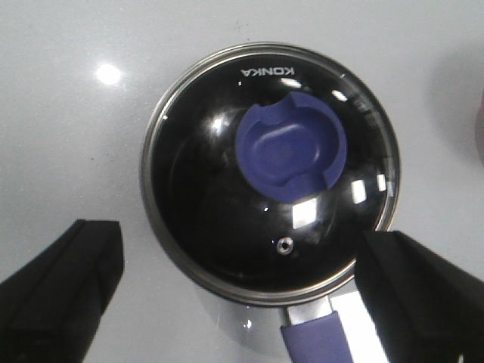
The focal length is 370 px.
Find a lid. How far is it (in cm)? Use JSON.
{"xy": [268, 174], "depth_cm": 19.2}
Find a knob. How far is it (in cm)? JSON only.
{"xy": [291, 147], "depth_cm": 19.9}
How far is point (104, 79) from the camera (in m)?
0.33
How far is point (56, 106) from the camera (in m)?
0.32
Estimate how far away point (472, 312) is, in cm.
7.8
